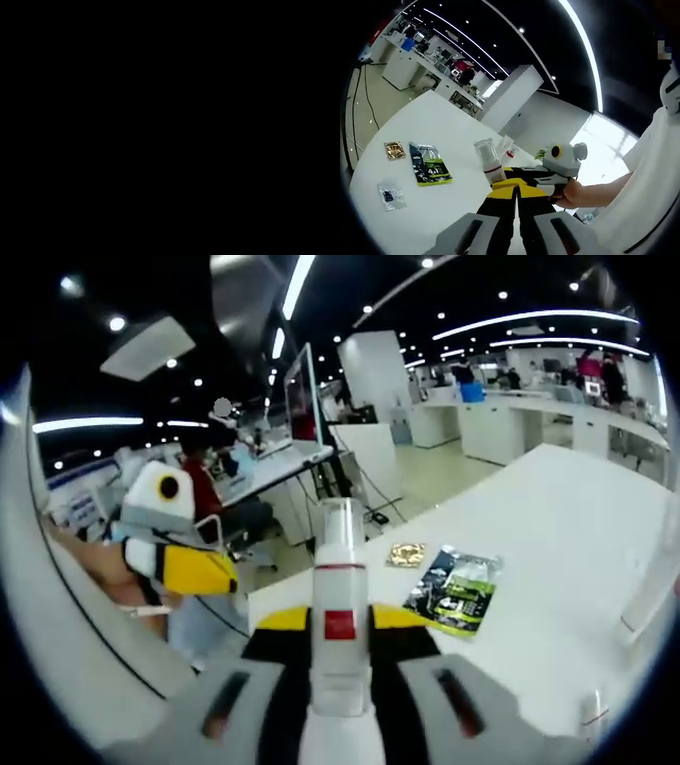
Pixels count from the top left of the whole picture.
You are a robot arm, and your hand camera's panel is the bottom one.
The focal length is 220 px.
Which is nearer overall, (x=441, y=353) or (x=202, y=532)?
(x=202, y=532)

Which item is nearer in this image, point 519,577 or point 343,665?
point 343,665

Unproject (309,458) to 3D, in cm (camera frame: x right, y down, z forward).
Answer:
(-6.6, -10.3, 45.4)

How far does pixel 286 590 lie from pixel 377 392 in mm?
4413

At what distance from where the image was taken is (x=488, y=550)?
312 millimetres

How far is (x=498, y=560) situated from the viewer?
0.284m

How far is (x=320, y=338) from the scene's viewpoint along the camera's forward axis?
359.4 centimetres

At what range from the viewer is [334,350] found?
427.0 centimetres

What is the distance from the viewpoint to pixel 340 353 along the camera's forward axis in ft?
13.453

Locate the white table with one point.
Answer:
[553,531]

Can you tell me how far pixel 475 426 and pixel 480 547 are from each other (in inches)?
100.39

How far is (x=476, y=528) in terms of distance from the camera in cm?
37.5

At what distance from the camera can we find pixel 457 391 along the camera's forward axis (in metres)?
2.431

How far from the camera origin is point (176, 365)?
2.225 m

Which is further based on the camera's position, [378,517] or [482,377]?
[482,377]

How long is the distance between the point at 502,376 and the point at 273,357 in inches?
216.27

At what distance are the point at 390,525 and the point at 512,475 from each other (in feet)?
4.283

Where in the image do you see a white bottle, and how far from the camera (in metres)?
[339,606], 0.098 metres

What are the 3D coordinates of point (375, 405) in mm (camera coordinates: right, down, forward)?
(681, -2037, 4067)
